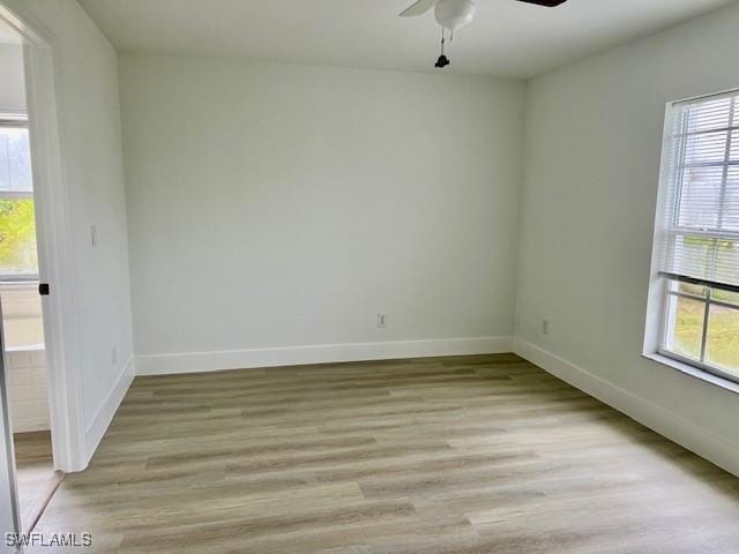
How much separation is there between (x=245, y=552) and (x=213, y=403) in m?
1.64

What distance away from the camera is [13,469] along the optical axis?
1.95 metres

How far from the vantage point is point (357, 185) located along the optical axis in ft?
14.2

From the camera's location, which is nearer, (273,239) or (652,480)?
(652,480)

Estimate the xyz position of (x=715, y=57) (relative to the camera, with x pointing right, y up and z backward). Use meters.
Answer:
(1.96, 1.24, -2.79)

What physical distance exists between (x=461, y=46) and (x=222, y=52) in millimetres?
1795

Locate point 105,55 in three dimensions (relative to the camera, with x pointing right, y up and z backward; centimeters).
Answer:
(-184, 154, -344)

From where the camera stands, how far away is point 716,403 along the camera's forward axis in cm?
283

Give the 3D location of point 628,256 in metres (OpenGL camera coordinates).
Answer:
(1.81, 0.14, -3.45)

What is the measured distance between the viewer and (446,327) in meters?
4.74

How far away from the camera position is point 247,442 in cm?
301

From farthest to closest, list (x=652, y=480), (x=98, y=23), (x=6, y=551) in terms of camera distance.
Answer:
(x=98, y=23), (x=652, y=480), (x=6, y=551)

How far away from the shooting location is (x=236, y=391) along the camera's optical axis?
12.4 feet

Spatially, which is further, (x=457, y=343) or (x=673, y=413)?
(x=457, y=343)

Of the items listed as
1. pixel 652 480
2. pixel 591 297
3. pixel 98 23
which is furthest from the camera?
pixel 591 297

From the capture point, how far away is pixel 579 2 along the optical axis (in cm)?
272

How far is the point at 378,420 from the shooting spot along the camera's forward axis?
334 centimetres

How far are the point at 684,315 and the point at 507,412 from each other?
4.28 feet

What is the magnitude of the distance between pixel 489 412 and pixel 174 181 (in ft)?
9.89

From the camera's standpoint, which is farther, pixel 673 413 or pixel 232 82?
pixel 232 82

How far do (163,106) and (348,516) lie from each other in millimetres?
3300

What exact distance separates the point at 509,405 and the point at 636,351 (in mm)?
946

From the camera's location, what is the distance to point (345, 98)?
4195 mm
